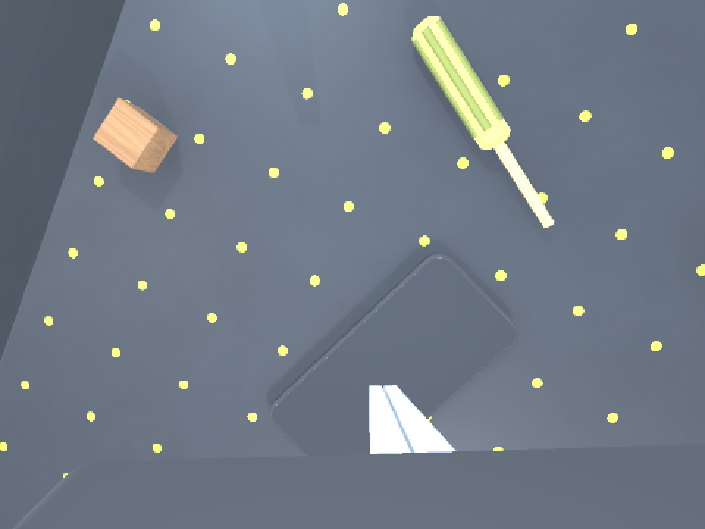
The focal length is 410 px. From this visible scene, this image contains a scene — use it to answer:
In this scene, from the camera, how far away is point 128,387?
0.856 feet

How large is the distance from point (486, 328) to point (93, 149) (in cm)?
26.2

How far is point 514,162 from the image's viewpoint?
235mm

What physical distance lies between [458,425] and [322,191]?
168 mm

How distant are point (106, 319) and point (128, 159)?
10.8cm

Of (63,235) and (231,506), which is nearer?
(231,506)

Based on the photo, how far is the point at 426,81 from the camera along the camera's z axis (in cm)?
24.1

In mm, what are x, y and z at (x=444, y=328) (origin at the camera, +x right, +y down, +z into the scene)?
(53, 37, 250)

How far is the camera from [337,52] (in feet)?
0.780

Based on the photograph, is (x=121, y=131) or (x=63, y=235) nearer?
(x=121, y=131)

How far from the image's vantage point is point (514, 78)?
241mm

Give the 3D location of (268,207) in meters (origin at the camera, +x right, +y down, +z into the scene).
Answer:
(-0.052, -0.035, 0.248)

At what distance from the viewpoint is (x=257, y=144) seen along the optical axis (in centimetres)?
24.3

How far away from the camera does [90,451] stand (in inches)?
10.48

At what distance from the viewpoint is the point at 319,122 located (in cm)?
24.2

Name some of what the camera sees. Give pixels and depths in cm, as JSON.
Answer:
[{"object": "screwdriver", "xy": [472, 102], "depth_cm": 22.5}, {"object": "block", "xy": [135, 137], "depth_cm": 21.5}]

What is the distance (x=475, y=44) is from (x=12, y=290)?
752 mm
